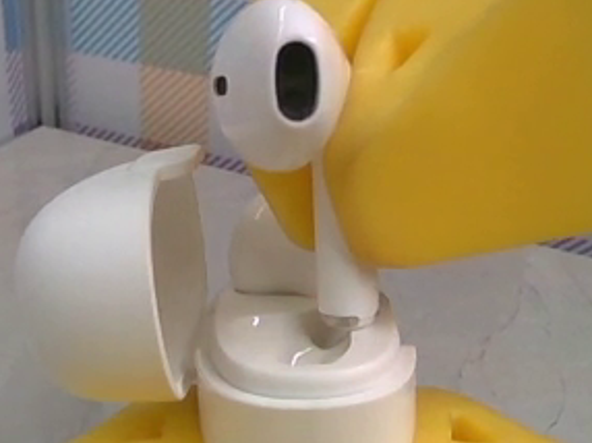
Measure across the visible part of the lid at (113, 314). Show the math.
True span ≈ 2.1 cm
Edge pixels: (103, 170), (120, 401)
Span in the image = sqrt((120 - 103)^2 + (401 - 170)^2) = 232 px
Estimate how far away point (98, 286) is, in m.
0.07
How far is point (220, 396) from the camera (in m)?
0.07
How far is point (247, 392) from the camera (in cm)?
6.9
